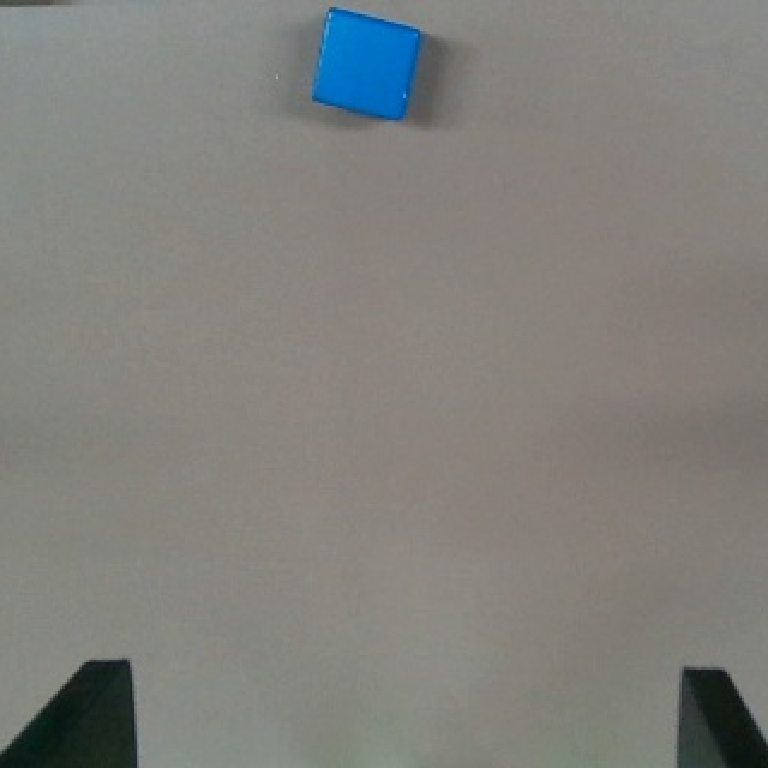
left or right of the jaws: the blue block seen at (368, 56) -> I'm going with left.
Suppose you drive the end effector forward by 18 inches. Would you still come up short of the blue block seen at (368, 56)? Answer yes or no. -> no
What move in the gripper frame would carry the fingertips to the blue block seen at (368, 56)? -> The gripper should go 1.8 inches to the left, 6.9 inches up and 13.8 inches forward.
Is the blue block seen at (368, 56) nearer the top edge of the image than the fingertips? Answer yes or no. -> Yes.
